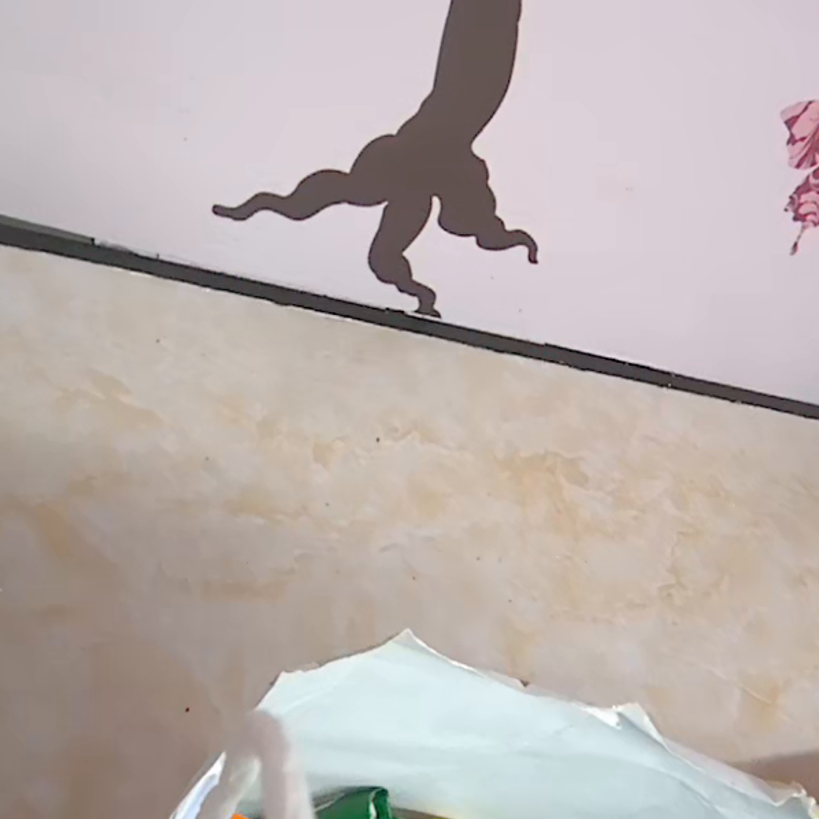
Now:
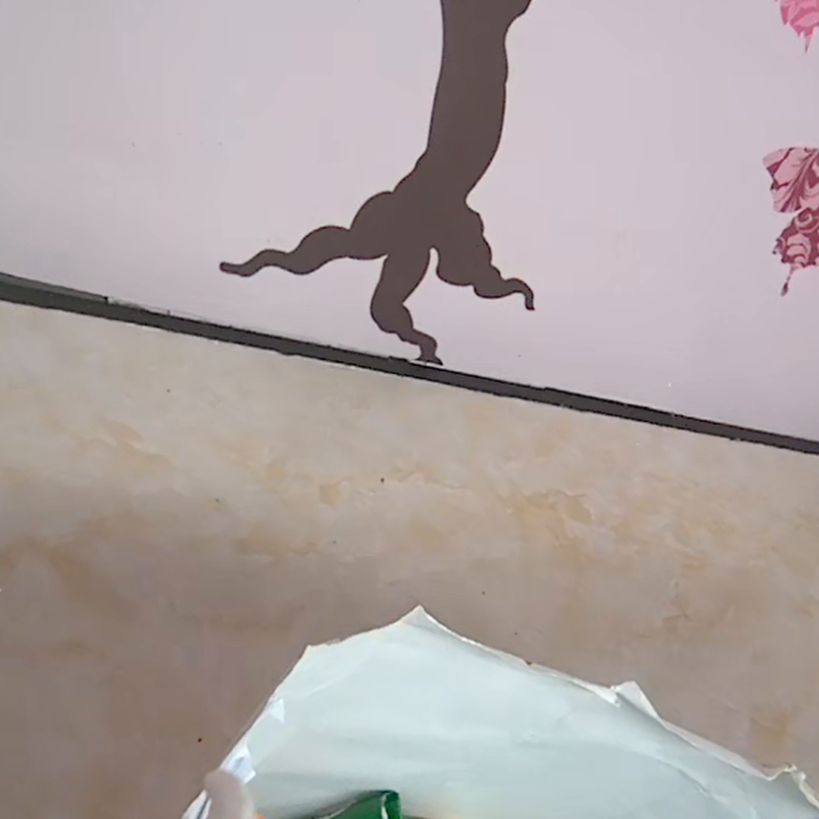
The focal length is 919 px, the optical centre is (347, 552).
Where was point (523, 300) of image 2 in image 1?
[527, 253]
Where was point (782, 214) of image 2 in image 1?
[797, 170]
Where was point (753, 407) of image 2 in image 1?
[755, 368]
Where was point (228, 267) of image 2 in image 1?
[221, 210]
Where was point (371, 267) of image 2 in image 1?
[370, 214]
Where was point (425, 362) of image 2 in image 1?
[423, 314]
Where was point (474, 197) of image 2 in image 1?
[480, 144]
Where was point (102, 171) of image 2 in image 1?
[88, 104]
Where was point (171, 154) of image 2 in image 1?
[163, 88]
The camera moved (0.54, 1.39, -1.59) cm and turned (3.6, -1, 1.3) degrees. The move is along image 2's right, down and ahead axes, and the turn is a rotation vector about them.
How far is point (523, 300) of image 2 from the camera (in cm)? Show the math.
Same point in image 1: (527, 253)
Lens distortion: small, but non-square pixels can throw off triangulation
Estimated depth ≈ 72.7 cm
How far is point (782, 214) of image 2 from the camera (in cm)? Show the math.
Same point in image 1: (797, 170)
Lens distortion: small, but non-square pixels can throw off triangulation
Estimated depth ≈ 71.7 cm
